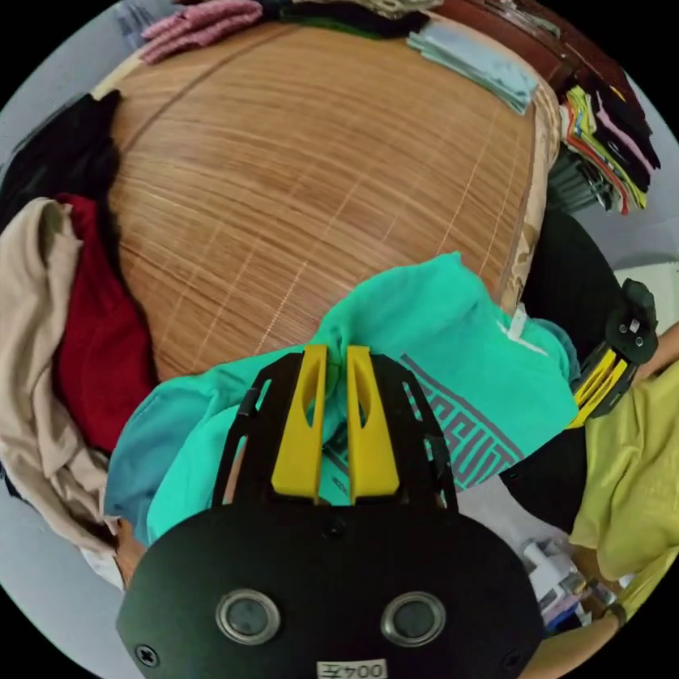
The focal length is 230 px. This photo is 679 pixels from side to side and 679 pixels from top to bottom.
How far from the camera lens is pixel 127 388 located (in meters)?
0.22

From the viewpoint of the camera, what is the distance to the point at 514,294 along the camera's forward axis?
0.815 ft

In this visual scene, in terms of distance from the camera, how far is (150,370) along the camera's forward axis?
0.746 feet

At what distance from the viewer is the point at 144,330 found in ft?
0.77

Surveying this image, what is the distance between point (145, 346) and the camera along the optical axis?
23.1 cm
